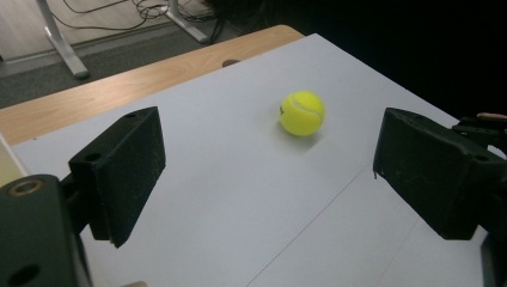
Ignore everything else; how wide is the tennis ball? Reply in plain English.
Answer: For the tennis ball, the width is 6.2 cm.
How far away does the tennis ball sit from the point where this was shot? Reply in plain English.
Answer: The depth of the tennis ball is 35.8 cm.
